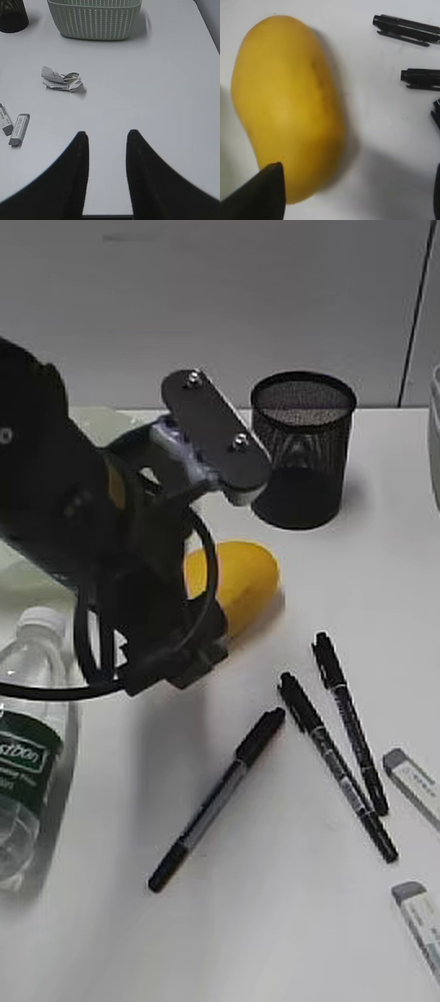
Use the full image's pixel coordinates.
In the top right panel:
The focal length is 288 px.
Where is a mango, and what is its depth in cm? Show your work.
Location: (287, 100)
Opposite edges: (243, 126), (337, 87)
Apparent size = sqrt((337 - 243)^2 + (126 - 87)^2) = 102 px
Real size ≈ 6.3 cm
Distance = focal length * real size / apparent size = 288 * 6.3 / 102 = 17.8 cm
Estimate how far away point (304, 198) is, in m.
0.175
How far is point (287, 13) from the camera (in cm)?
23.1
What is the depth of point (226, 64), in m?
0.236
